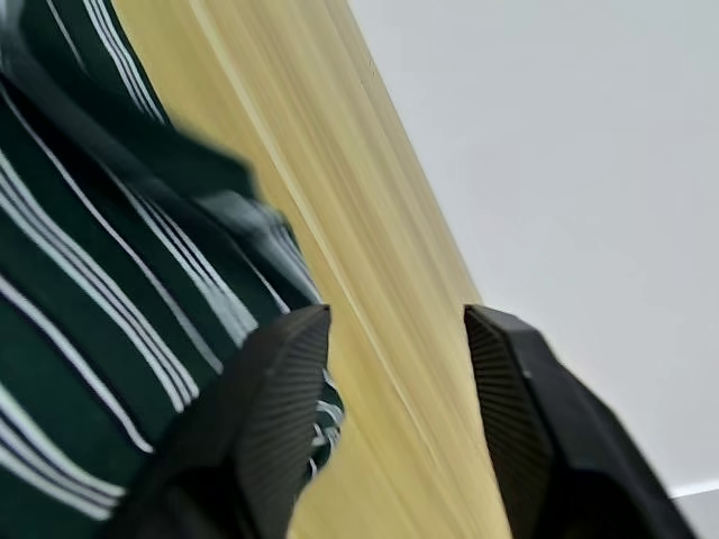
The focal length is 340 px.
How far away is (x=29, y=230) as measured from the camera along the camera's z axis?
106 millimetres

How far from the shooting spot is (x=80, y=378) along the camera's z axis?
4.18 inches

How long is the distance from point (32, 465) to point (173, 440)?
0.072m

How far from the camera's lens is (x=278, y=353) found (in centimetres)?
6.9

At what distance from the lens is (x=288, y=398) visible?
0.071 m

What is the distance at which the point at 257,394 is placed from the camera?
2.37 inches

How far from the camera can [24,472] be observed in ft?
0.290

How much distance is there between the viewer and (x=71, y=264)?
113 millimetres

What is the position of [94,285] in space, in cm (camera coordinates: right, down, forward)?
(-9.2, -0.1, 11.7)

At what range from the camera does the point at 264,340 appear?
0.073 meters

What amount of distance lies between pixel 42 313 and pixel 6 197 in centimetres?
3.8

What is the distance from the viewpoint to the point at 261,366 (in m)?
0.065

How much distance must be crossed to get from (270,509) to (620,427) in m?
0.065

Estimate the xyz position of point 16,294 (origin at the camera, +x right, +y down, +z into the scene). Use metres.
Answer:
(-0.103, 0.002, 0.099)

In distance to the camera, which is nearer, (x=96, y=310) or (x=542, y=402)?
(x=542, y=402)

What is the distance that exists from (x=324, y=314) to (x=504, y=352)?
0.151 ft

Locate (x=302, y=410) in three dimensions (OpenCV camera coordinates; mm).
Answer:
(-15, 29, 80)

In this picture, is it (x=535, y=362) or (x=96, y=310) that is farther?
(x=96, y=310)
